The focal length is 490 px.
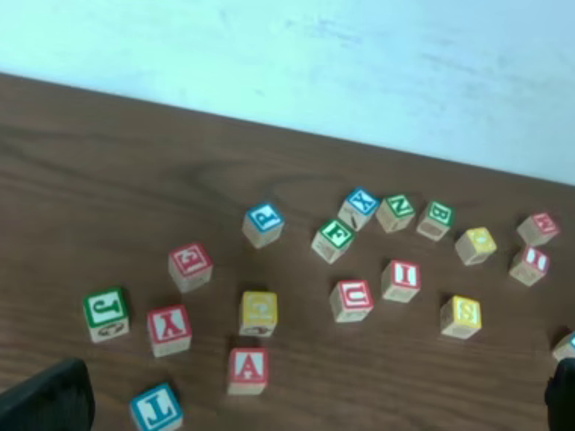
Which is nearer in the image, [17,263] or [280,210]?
[17,263]

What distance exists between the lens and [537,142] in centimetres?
63.0

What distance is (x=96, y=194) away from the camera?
50.8 centimetres

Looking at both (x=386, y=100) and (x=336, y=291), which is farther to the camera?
(x=386, y=100)

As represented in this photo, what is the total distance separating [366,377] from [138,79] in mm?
414

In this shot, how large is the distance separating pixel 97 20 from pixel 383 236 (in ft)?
1.26

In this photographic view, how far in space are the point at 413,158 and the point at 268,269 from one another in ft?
0.89

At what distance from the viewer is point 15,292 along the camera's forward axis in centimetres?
43.4

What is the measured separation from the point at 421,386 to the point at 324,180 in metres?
0.25

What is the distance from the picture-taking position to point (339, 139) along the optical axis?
63.4 cm

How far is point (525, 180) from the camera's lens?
2.201ft

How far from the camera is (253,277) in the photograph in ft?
1.61

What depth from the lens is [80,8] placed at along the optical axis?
1.676 feet

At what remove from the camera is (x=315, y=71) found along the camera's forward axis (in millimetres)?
559

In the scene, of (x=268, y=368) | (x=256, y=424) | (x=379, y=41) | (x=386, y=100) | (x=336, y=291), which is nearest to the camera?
(x=256, y=424)

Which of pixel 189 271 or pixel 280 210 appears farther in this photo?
pixel 280 210

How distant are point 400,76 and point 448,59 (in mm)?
56

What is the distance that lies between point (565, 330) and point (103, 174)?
1.755 ft

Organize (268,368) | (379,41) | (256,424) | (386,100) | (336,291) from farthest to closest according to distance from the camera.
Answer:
(386,100) → (379,41) → (336,291) → (268,368) → (256,424)

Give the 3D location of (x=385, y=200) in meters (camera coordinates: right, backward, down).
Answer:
(0.111, -0.551, -0.017)

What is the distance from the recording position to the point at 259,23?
51.5 centimetres

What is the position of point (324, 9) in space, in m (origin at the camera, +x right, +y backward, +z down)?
(0.038, -0.498, -0.210)

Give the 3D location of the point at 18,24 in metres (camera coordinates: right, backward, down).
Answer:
(-0.282, -0.531, -0.201)
